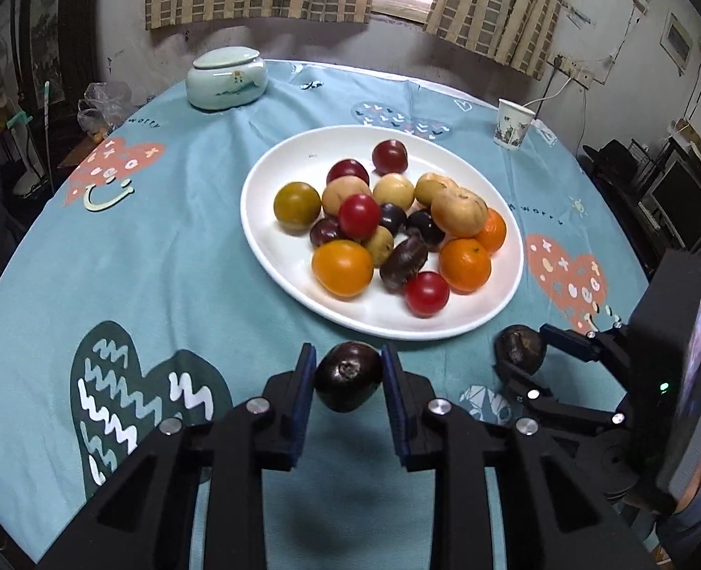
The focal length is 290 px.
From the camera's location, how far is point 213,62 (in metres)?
0.301

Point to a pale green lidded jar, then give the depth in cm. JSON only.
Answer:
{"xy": [227, 81], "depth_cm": 31.7}

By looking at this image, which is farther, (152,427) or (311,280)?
(311,280)

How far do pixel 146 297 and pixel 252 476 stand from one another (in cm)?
18.8

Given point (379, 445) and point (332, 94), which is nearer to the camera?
point (379, 445)

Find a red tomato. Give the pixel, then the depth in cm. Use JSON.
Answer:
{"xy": [427, 293], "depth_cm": 19.3}

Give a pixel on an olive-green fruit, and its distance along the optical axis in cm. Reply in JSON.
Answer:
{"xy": [297, 206], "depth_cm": 21.2}

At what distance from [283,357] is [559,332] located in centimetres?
20.9

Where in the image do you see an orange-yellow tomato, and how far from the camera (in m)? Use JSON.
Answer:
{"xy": [343, 268], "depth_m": 0.188}

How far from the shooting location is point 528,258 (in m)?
0.275

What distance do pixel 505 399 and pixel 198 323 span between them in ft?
0.762

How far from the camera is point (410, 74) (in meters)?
0.884

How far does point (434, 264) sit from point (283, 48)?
1087 millimetres

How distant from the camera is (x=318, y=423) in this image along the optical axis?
0.537 ft

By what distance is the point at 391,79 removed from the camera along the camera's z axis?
51.3 cm

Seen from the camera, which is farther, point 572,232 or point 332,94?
point 332,94

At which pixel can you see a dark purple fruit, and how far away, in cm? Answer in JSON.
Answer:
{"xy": [347, 377], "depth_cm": 11.1}

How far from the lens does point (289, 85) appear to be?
1.399 feet

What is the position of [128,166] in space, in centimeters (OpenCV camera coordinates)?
(-26.8, -14.0, 25.6)

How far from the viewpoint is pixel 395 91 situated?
1.548 feet

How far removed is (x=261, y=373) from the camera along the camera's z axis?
0.176 metres

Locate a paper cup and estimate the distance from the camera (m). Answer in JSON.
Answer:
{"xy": [514, 124], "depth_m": 0.391}

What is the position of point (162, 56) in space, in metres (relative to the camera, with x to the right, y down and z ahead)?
(-0.798, -0.962, 0.757)
